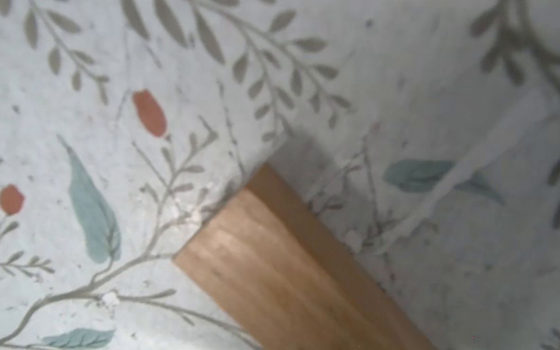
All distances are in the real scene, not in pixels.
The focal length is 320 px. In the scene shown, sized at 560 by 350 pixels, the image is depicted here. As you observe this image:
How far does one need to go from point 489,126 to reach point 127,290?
9.7cm

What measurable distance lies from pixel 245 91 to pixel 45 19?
1.68 inches

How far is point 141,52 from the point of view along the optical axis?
69 millimetres

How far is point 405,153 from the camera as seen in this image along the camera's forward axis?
63 mm

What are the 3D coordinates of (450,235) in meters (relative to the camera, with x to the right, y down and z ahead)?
(0.037, 0.012, 0.066)

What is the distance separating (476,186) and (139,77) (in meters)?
0.072

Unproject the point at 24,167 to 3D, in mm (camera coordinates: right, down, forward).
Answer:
(-63, -1, 85)

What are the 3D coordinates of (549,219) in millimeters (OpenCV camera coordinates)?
(55, 9, 61)

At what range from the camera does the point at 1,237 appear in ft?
0.310

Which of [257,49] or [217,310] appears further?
[217,310]

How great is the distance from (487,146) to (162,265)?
8.1cm

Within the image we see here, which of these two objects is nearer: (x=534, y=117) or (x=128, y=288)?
(x=534, y=117)

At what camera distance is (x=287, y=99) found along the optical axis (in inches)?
2.58

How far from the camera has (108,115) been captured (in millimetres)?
75

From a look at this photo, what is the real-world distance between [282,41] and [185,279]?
0.060 meters

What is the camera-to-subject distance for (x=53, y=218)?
0.088 meters

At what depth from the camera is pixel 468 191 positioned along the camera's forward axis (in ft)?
0.206

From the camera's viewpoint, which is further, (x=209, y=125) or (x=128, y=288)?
(x=128, y=288)

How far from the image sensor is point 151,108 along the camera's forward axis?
73mm

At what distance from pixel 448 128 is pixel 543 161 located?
0.062 ft

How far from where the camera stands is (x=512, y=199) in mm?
61
